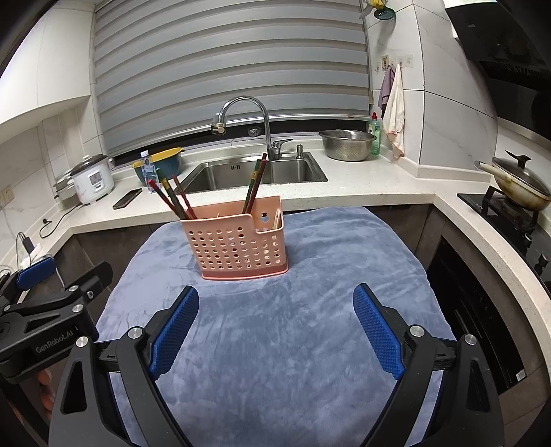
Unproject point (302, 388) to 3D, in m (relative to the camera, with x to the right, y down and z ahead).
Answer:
(0.034, 0.213, 0.230)

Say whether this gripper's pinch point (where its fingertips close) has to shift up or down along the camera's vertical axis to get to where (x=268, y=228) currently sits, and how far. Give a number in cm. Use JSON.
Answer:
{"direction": "up", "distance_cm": 4.3}

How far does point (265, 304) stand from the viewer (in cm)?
36.0

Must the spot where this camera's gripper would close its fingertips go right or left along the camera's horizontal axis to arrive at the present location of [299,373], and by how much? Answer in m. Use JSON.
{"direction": "right", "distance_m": 0.031}

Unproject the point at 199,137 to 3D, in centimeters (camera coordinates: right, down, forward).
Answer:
(-44.9, -54.3, 109.1)

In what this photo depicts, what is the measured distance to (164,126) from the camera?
1.003m

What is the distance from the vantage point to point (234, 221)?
0.351m

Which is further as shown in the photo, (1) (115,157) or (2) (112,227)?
(1) (115,157)

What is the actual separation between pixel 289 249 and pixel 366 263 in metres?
0.176

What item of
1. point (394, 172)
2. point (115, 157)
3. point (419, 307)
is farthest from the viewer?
point (115, 157)

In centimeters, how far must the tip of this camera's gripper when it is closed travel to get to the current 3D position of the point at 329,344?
21.7

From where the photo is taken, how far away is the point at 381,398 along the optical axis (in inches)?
7.55

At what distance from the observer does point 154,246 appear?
0.553 m

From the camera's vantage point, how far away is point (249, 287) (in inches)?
15.70

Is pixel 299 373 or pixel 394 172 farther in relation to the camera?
pixel 394 172

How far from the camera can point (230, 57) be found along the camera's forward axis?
0.814m

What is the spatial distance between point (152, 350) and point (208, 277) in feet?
1.248

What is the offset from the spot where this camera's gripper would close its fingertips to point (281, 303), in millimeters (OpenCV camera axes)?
(7, 89, 228)

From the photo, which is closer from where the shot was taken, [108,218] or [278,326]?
[278,326]

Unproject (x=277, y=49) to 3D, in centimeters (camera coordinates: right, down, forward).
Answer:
(0.4, -93.5, 79.8)

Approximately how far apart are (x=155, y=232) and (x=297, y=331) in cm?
55.3

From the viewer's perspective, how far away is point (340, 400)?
205 mm

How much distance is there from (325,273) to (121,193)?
1.026m

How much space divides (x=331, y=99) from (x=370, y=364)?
1156 millimetres

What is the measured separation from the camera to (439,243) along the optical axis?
0.603 m

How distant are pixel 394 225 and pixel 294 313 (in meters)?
0.532

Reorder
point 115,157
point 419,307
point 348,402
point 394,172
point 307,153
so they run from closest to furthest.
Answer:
point 348,402 → point 419,307 → point 394,172 → point 307,153 → point 115,157
